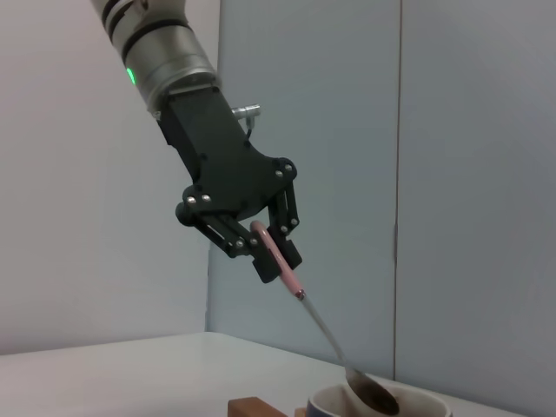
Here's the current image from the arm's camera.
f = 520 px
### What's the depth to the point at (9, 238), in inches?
28.5 inches or so.

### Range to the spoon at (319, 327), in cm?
Looks like 75.6 centimetres.

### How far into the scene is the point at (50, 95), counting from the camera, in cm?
It's roughly 76.0 centimetres from the lens.

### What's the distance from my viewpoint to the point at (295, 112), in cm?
That's 82.2 centimetres.

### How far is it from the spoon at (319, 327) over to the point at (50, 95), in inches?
The distance is about 20.0 inches.

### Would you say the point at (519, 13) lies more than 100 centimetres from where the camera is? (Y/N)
N

